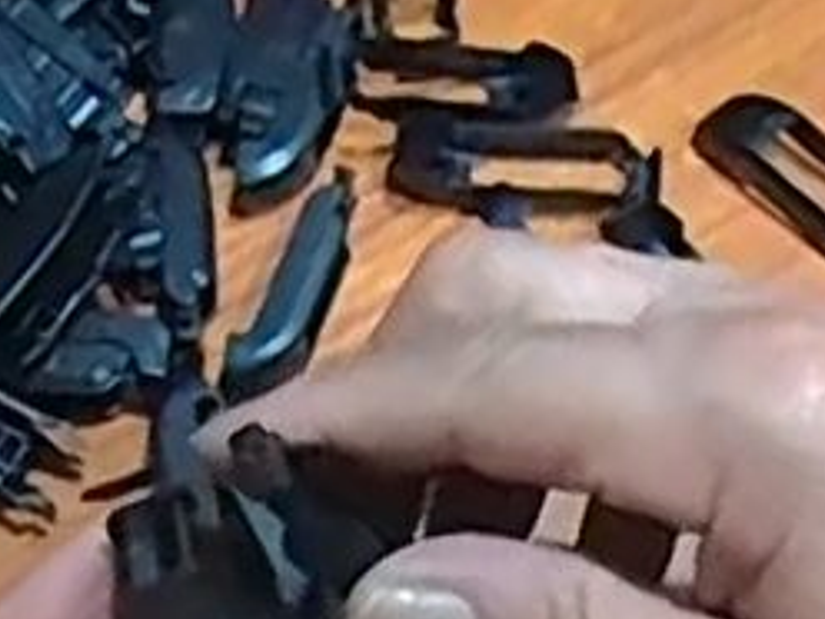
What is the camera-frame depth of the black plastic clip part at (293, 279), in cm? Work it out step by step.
Edge pixels: (353, 179), (228, 404)
Actual size across the line of sight ≈ 5.3 cm
Size in the image = √((353 - 228)² + (404 - 179)²) = 257 px
Focal length ≈ 1880 px
Depth = focal length · actual size / size in the image = 1880 · 5.3 / 257 = 38.8 cm
